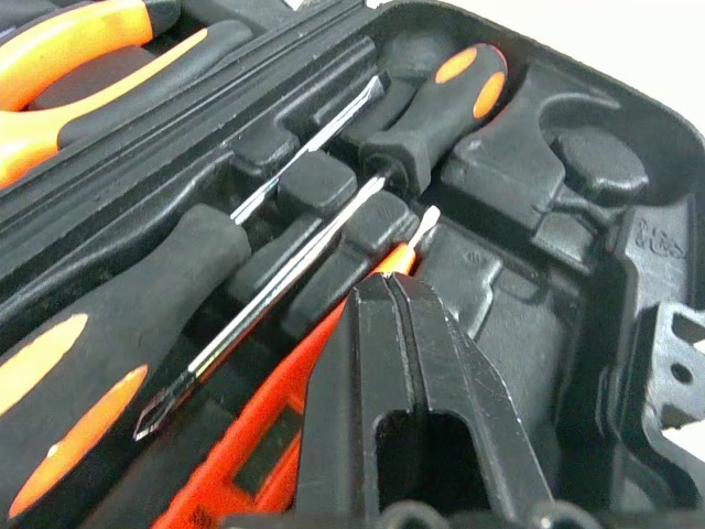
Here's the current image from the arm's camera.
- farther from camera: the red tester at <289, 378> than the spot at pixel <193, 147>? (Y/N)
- N
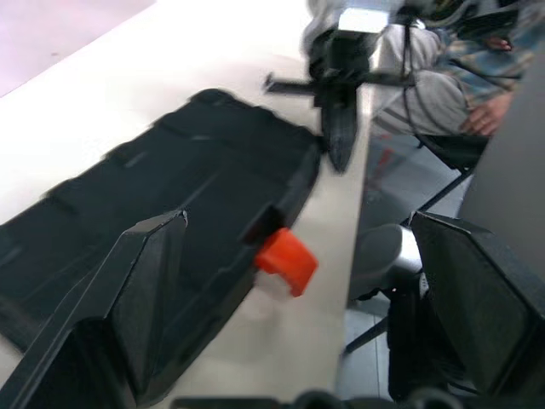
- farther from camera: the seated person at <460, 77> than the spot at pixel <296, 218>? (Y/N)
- Y
